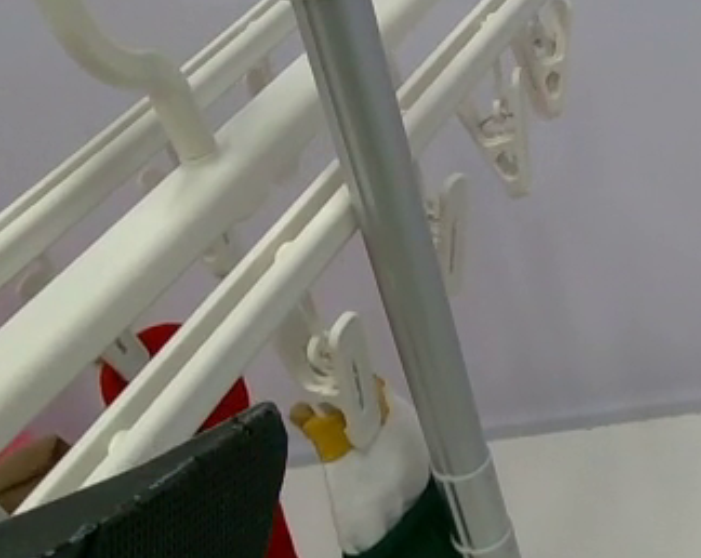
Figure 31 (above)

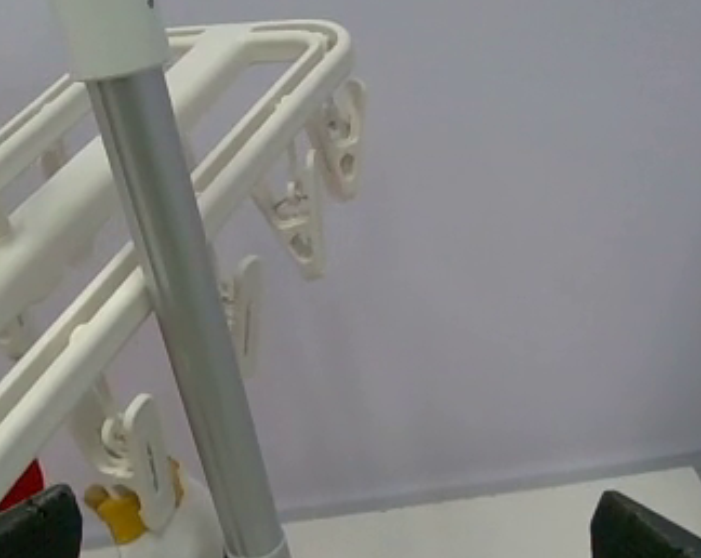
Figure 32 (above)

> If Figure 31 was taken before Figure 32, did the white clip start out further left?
No.
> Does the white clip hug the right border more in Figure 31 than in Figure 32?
Yes.
